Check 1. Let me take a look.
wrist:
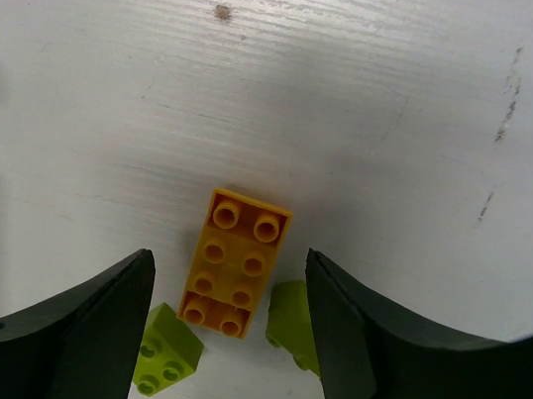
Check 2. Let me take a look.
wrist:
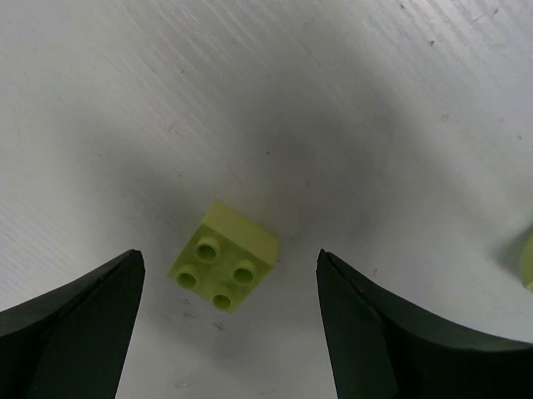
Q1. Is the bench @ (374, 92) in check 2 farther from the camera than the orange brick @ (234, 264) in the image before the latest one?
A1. No.

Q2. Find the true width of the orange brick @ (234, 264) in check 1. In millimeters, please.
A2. 31

